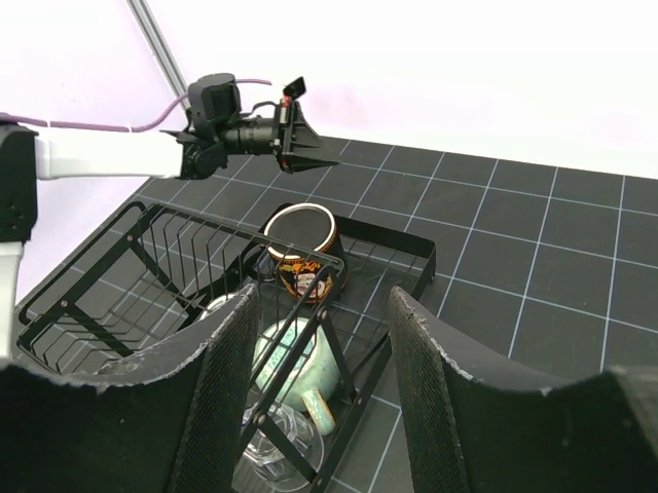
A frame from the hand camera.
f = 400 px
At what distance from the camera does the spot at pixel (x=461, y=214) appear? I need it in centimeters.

around 70.3 cm

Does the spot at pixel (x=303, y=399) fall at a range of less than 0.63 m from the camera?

yes

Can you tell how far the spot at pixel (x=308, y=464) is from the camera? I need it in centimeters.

around 39.9 cm

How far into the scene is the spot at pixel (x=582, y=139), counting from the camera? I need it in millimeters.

around 694 mm

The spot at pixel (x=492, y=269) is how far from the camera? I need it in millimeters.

around 618 mm

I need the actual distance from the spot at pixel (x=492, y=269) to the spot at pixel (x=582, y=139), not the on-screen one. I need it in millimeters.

around 301 mm

